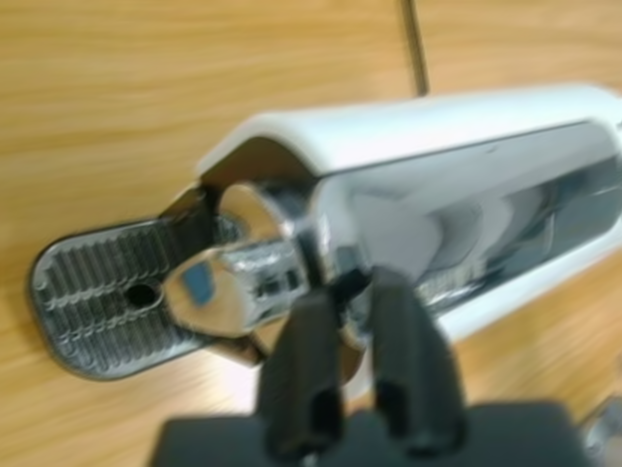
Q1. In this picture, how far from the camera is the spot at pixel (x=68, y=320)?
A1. about 24.7 cm

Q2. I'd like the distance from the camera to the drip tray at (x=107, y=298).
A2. about 25.8 cm

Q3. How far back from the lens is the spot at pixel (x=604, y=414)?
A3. about 55.2 cm

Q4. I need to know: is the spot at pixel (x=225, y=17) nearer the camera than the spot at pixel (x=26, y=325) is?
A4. no

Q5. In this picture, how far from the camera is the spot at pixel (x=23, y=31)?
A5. about 27.8 cm

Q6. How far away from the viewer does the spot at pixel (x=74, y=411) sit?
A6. about 26.4 cm

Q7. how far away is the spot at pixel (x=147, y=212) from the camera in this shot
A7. about 30.0 cm

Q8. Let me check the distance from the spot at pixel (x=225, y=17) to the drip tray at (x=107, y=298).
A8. about 20.8 cm

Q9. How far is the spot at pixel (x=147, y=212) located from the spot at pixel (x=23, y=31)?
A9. about 11.3 cm

